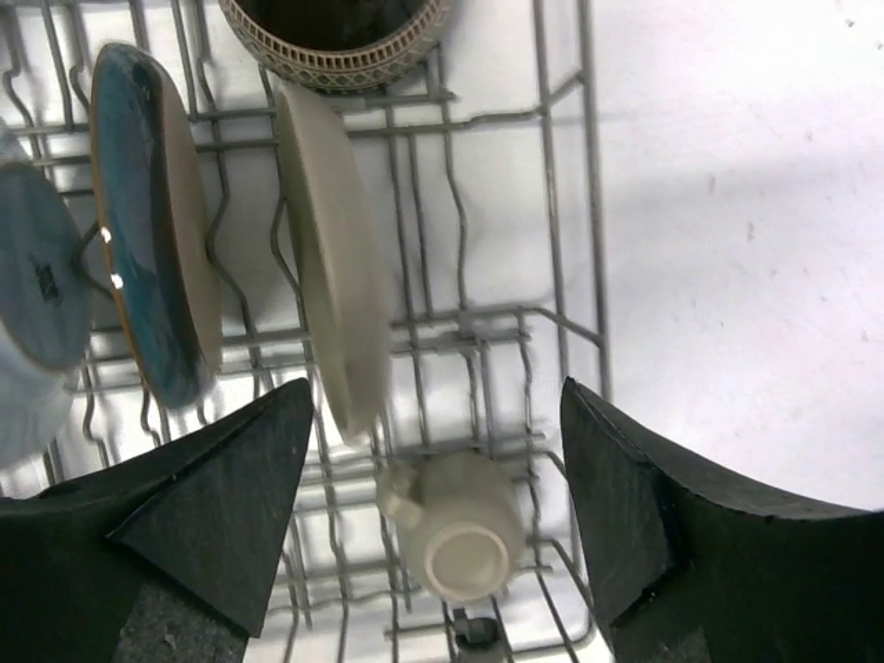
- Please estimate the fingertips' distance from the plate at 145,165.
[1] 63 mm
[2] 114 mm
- 2
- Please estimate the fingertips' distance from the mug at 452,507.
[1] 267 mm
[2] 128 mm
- 2
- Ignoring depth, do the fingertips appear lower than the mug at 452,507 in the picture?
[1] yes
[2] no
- 2
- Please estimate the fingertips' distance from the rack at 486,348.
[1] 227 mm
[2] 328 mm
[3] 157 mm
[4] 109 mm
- 3
